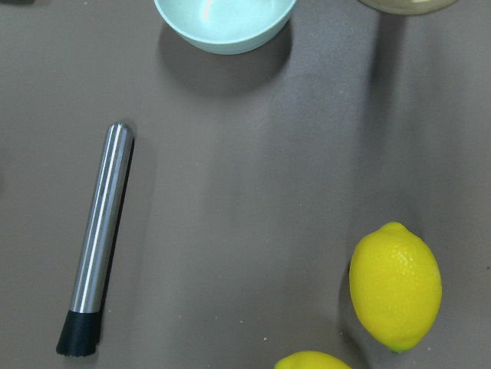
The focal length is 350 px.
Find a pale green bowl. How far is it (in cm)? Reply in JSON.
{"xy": [217, 26], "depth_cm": 35.5}
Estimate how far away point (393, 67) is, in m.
0.333
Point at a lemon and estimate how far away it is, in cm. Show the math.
Pixel: (394, 273)
Edges: (360, 321), (430, 251)
Span in pixels = sqrt((430 - 360)**2 + (321 - 251)**2) = 99 px
Physical span ~ 7.2 cm
Distance = focal length * physical span / span in pixels = 350 * 7.2 / 99 = 25.5 cm
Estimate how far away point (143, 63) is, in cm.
36.3
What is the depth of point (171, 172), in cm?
33.9
